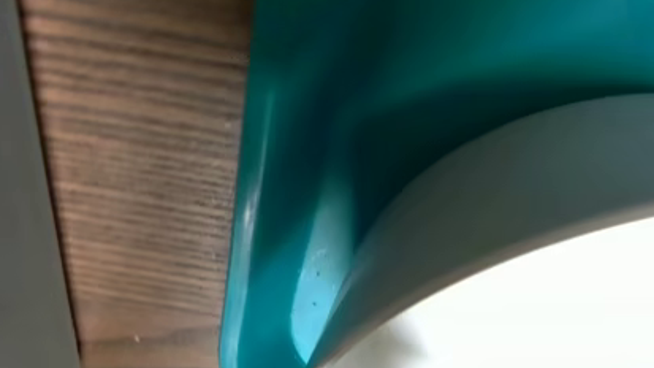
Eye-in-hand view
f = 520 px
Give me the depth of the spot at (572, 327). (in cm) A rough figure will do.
Estimated at 12 centimetres.
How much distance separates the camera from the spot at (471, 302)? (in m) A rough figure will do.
It's roughly 0.12 metres from the lens.
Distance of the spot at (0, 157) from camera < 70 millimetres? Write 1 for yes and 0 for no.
0
